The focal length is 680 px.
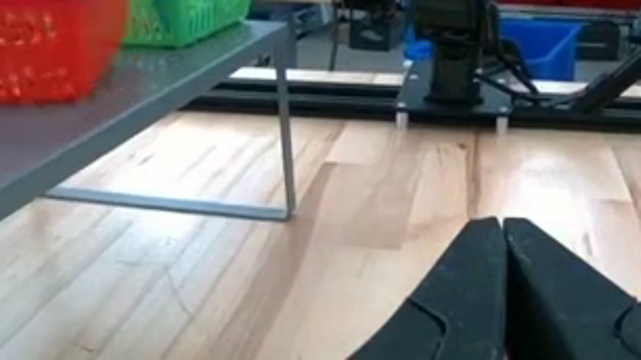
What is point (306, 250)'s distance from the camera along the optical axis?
0.508 m

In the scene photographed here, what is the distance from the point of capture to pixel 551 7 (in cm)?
350.0

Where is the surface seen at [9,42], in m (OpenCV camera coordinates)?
(-0.133, -0.061, 0.319)

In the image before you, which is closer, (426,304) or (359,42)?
(426,304)

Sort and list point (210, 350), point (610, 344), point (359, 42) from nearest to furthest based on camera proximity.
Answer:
point (610, 344) → point (210, 350) → point (359, 42)

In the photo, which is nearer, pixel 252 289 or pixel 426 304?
pixel 426 304

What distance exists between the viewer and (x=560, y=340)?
6.8cm

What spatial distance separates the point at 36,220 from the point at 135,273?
12.5 cm

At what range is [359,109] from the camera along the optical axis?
758mm

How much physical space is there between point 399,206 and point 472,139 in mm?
167

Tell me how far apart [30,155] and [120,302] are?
20.6 cm

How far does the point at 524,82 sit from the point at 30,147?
586 millimetres

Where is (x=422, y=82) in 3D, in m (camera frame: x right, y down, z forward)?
(0.119, -0.113, 0.774)

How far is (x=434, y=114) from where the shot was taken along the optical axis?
0.718 metres

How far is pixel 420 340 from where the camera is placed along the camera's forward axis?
6.7cm

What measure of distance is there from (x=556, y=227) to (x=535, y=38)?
1.658 meters

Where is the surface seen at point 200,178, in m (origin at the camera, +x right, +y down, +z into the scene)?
(-0.103, -0.002, 0.631)

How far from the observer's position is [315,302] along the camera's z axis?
446mm

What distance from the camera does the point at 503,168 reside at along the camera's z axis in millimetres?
617

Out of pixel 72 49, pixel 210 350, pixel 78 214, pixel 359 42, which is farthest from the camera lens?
pixel 359 42

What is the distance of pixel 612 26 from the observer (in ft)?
11.109

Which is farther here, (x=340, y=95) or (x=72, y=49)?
(x=340, y=95)

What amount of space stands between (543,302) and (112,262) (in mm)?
467
